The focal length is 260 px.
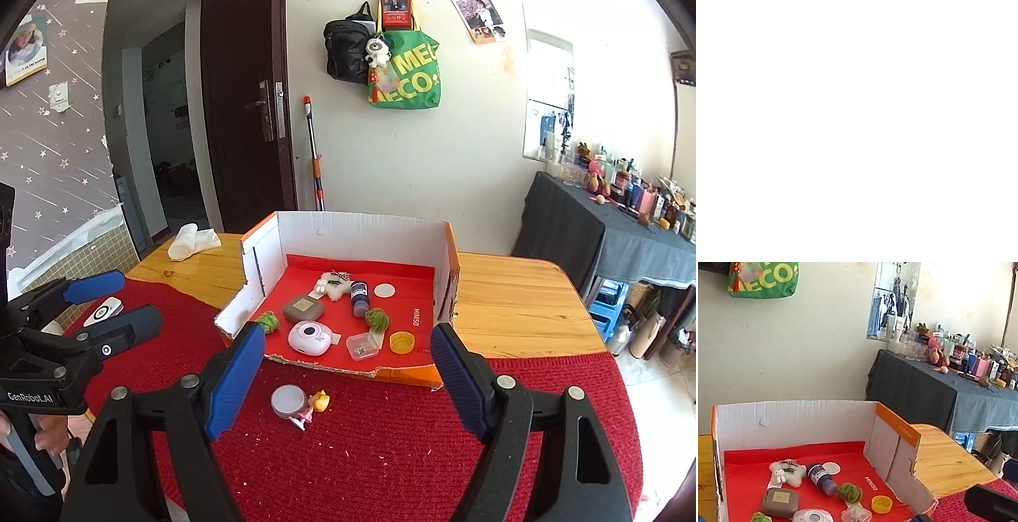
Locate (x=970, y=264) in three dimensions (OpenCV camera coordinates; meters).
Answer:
(0.852, -0.959, 1.646)

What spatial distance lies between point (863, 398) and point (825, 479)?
1.323 meters

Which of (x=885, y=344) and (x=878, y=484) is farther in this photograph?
(x=885, y=344)

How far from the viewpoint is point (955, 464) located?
550 mm

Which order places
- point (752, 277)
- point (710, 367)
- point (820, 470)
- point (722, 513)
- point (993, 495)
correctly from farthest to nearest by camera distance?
point (710, 367)
point (752, 277)
point (820, 470)
point (722, 513)
point (993, 495)

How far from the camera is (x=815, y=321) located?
4.548ft

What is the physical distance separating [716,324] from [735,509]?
3.741 ft

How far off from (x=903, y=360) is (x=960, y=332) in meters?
0.717

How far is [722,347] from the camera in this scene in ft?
3.994

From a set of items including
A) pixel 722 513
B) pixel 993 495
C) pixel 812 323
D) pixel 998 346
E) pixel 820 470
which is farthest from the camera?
pixel 998 346

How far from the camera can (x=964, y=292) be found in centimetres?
170.3

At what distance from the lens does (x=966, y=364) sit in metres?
1.577

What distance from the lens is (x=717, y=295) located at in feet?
3.642

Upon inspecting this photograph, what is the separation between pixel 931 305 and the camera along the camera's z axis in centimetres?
162.7

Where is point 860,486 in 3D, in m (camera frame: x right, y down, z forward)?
(0.007, 0.151, 0.404)

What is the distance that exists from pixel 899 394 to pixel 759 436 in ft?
3.460

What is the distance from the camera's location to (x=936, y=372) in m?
1.270

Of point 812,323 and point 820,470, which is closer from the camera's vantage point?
point 820,470

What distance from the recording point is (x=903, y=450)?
1.325 feet

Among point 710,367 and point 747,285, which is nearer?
point 747,285

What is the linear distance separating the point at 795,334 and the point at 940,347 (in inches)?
33.07

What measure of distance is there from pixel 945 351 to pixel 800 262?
954 millimetres

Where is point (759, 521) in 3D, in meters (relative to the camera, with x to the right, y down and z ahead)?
(-0.110, 0.146, 0.256)
